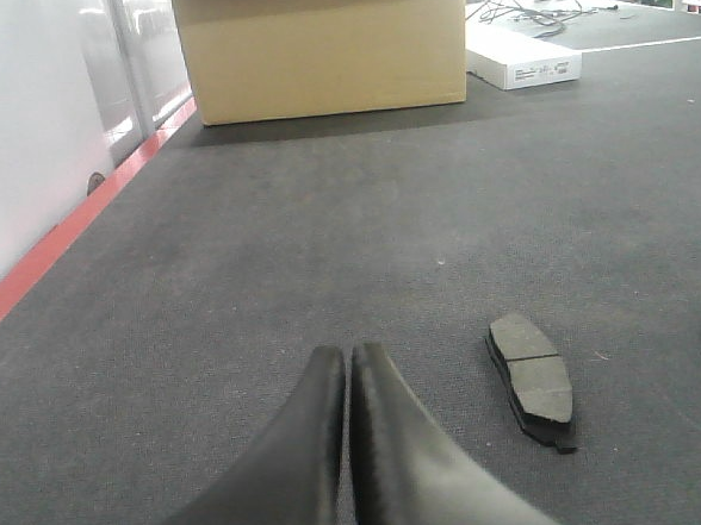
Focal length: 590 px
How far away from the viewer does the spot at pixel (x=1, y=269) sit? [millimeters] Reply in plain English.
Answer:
Seen from the camera, the spot at pixel (x=1, y=269) lies at a depth of 604 millimeters.
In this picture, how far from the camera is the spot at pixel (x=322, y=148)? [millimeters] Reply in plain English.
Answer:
The range from the camera to the spot at pixel (x=322, y=148) is 840 millimeters.
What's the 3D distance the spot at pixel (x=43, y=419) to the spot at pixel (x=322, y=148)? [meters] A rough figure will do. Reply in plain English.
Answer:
Between the spot at pixel (x=43, y=419) and the spot at pixel (x=322, y=148), the distance is 0.55 meters.
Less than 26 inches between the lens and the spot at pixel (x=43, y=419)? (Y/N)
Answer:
Y
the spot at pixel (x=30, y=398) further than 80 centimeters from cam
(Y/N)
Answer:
N
